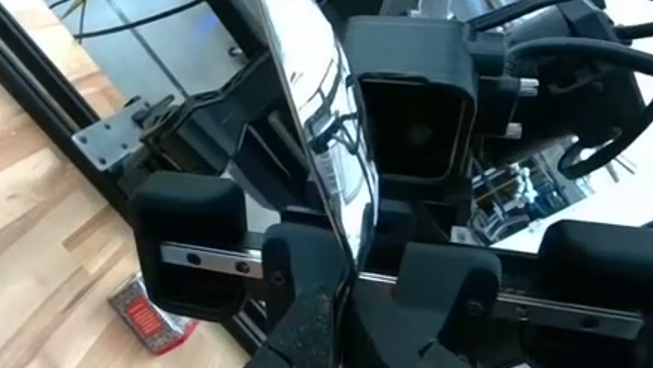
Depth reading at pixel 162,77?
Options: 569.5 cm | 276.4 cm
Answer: 276.4 cm
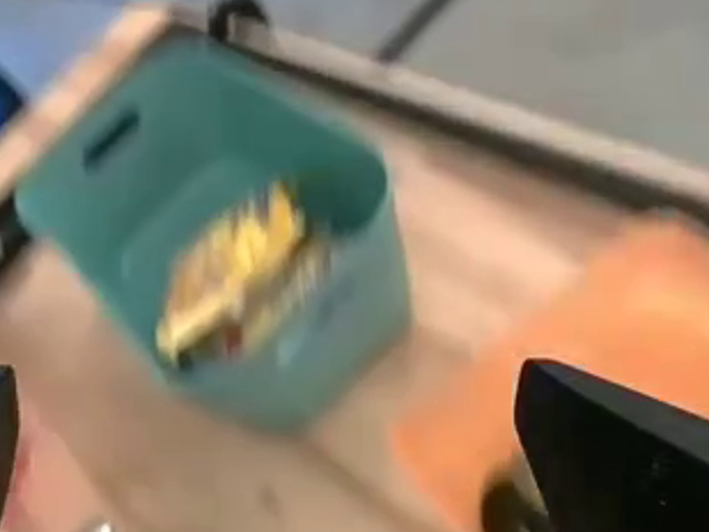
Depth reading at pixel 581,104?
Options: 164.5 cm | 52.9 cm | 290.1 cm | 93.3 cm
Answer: 164.5 cm
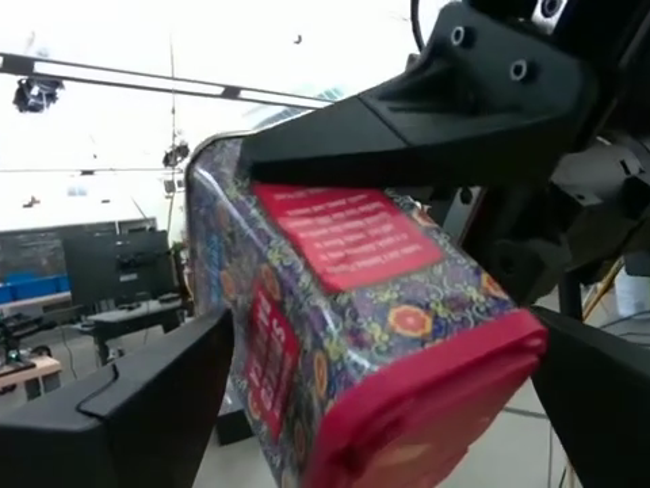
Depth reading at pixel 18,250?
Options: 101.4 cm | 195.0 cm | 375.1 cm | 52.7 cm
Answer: 375.1 cm
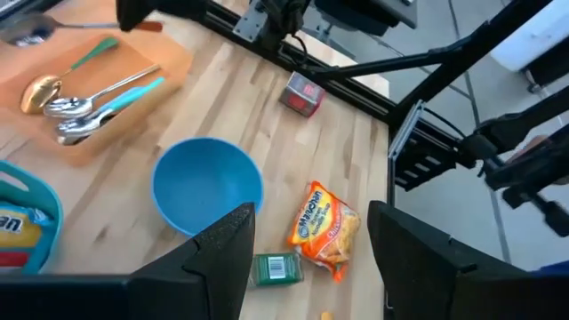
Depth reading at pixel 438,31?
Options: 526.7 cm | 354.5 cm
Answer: 354.5 cm
